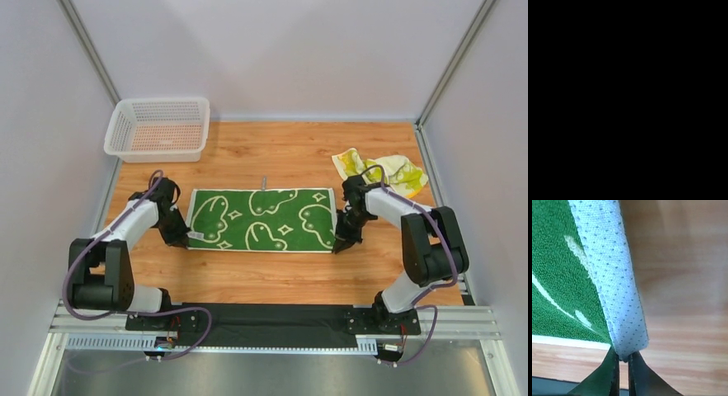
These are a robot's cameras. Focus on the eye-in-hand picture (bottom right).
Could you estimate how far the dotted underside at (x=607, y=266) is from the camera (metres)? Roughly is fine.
0.11
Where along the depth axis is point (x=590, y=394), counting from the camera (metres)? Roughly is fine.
0.07
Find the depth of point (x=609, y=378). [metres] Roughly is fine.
0.09
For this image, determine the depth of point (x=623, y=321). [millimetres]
121
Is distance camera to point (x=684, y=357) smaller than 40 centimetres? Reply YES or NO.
YES
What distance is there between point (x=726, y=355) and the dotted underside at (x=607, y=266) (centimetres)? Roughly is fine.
11
